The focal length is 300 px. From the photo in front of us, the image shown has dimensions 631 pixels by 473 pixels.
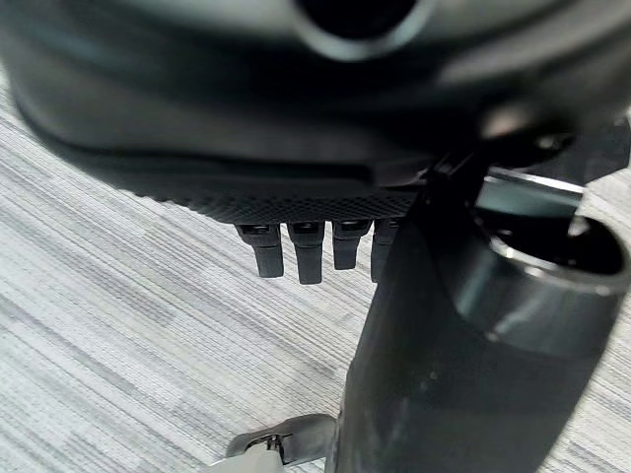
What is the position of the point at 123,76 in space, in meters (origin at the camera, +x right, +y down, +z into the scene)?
(-0.029, -0.024, 0.042)

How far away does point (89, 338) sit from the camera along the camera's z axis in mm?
586

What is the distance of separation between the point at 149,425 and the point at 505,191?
2.308 ft

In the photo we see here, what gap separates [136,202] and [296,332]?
436mm

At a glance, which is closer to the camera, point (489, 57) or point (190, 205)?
point (489, 57)

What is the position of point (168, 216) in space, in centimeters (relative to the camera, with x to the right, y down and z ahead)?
(-33.7, -6.8, 62.7)

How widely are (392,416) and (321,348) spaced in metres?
0.52

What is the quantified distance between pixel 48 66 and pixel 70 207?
0.79 m

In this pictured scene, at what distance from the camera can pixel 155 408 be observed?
55.7 centimetres

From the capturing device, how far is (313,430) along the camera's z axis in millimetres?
501

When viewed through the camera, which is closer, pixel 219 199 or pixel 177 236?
pixel 219 199

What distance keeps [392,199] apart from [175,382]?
64.3 cm

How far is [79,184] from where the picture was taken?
0.65m

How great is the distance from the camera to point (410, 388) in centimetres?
5.8

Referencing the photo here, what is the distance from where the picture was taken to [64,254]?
0.62 metres

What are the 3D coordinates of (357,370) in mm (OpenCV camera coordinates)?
(7, 30, 74)

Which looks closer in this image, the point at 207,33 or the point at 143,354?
the point at 207,33

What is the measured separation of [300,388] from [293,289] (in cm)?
18.2

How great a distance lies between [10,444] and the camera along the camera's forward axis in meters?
0.55

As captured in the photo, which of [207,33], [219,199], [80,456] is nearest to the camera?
[207,33]

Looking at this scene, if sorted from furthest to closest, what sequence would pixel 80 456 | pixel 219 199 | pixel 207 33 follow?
pixel 80 456 > pixel 219 199 > pixel 207 33

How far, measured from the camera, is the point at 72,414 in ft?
1.83

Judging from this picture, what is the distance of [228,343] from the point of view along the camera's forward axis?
1.882 feet
